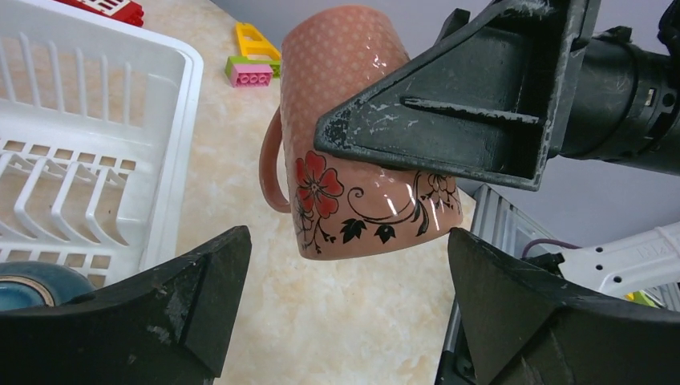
Which way in the image, up or down, should the robot move the dish rack at 100,79 to put it at the mug at 369,210?
=> down
Look at the dish rack at 100,79: is the mug at 369,210 to its left or its right in the photo?
=> right
Against the dish rack at 100,79 as a reference, what is the depth of the mug at 369,210 relative to the camera? Answer farther or closer.
=> closer
